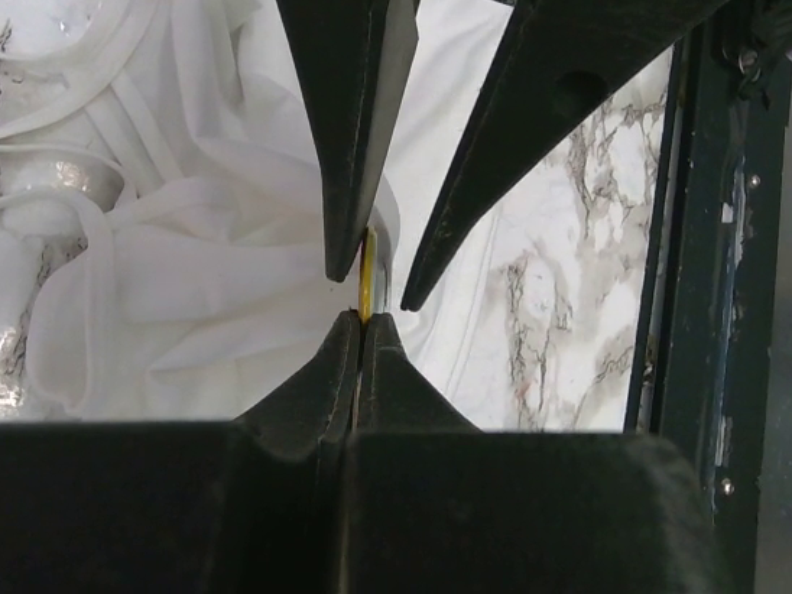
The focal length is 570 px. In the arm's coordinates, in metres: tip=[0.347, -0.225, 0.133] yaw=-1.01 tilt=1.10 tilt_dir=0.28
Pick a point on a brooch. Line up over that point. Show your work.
Brooch: pixel (369, 272)
Spot straight below the gripper: (310, 330)
Offset right in the picture ≈ -0.002 m
Offset up in the picture ≈ 0.014 m
Picture right, in the arm's axes = (cos(yaw), sin(yaw)) = (cos(-1.01), sin(-1.01)) = (0.532, -0.847)
Picture up, in the arm's axes = (-sin(yaw), cos(yaw)) = (0.847, 0.532)
Move = offset right · picture right + offset up · picture up = -0.002 · (0.532, -0.847) + 0.014 · (0.847, 0.532) = (0.011, 0.009) m
Target = tip + move = (0.347, -0.225) + (0.011, 0.009) = (0.358, -0.216) m
Distance to move = √(0.011² + 0.009²) = 0.014 m
Already lined up (within 0.02 m)? 0.014 < 0.02, so yes
